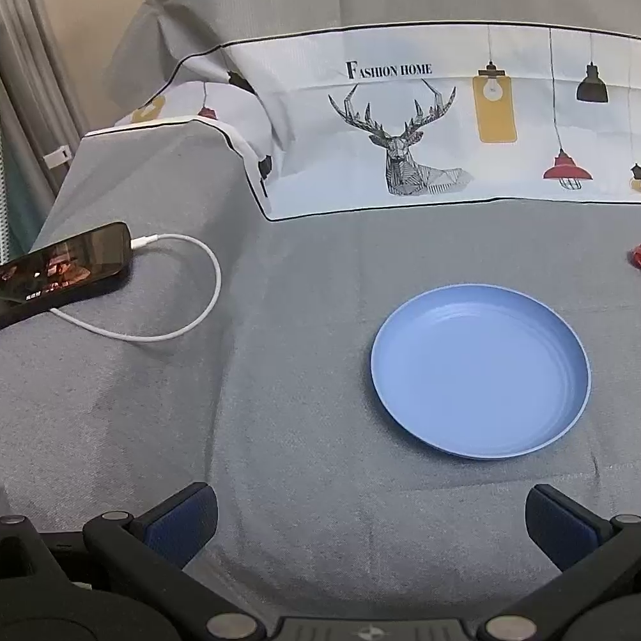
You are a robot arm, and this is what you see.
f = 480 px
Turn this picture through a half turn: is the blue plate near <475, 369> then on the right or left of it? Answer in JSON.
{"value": "left"}
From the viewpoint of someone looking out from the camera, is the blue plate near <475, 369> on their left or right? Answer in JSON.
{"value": "right"}
